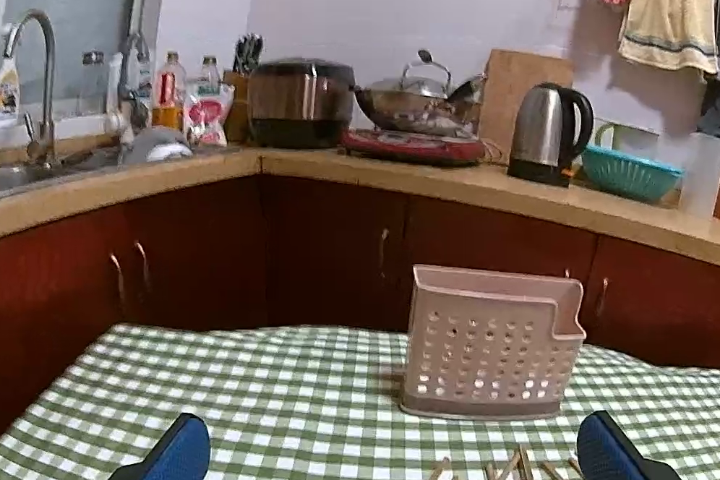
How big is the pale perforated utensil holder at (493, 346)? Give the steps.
Real size ~ 15.5 cm
Edge pixels: (488, 418), (502, 273)
Apparent size = sqrt((502 - 488)**2 + (418 - 273)**2) = 146 px
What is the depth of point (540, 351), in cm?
43.3
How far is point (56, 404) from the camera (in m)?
0.371
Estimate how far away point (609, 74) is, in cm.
107.6
